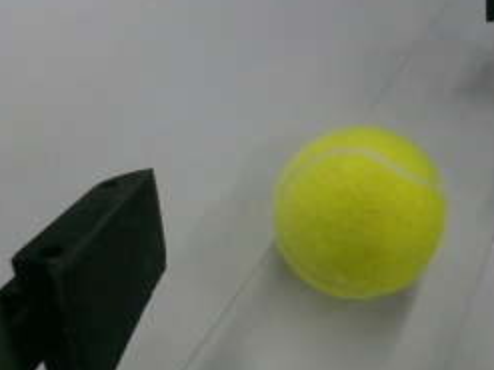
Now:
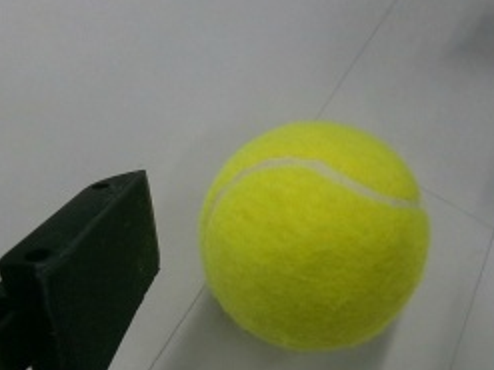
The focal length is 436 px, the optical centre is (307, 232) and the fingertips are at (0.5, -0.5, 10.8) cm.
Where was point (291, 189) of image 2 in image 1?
[349, 166]
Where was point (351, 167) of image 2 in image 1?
[391, 154]
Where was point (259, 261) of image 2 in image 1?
[325, 215]
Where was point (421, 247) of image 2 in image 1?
[439, 216]
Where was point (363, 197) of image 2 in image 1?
[400, 175]
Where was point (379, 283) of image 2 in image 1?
[410, 236]
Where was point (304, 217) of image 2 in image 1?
[358, 185]
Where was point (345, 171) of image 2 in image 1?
[387, 156]
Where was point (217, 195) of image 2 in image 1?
[290, 175]
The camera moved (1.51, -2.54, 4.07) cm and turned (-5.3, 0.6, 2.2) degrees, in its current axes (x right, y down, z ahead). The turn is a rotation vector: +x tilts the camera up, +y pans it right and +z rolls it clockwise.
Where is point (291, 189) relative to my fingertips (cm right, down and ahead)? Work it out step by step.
Same point in image 1: (349, 166)
Lens distortion: small
Without the rotation = (349, 166) rotated by (5.3, -0.6, -2.2) degrees = (342, 123)
Parallax in y = 123 - 189 = -66 px
Pixels from centre = 123 - 232 = -109 px
Depth = (focal length * move down - pixels from centre * move ahead) / parallax = (436 * (-2.54) - (-109) * 4.07) / (-66) = (-1107.44 - (-443.63)) / (-66) = -663.81 / (-66) = 10.1 cm
Right of the camera = (x - centre x) * depth / focal length = (291 - 307) * 10.1 / 436 = -0.4 cm
Down from the camera = (y - centre y) * depth / focal length = (189 - 232) * 10.1 / 436 = -1.0 cm
Offset = (right, down, depth) - fingertips = (-0.4, -1.0, 10.1) - (0.5, -0.5, 10.8) = (-0.9, -0.5, -0.7) cm
Between the fingers? yes
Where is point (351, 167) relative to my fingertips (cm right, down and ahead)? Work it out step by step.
Same point in image 1: (391, 154)
Lens distortion: small
Without the rotation = (391, 154) rotated by (5.3, -0.6, -2.2) degrees = (384, 109)
Parallax in y = 109 - 167 = -58 px
Pixels from centre = 109 - 232 = -123 px
Depth = (focal length * move down - pixels from centre * move ahead) / parallax = (436 * (-2.54) - (-123) * 4.07) / (-58) = (-1107.44 - (-500.61)) / (-58) = -606.83 / (-58) = 10.5 cm
Right of the camera = (x - centre x) * depth / focal length = (351 - 307) * 10.5 / 436 = 1.1 cm
Down from the camera = (y - centre y) * depth / focal length = (167 - 232) * 10.5 / 436 = -1.6 cm
Offset = (right, down, depth) - fingertips = (1.1, -1.6, 10.5) - (0.5, -0.5, 10.8) = (0.6, -1.1, -0.3) cm
Between the fingers? maybe
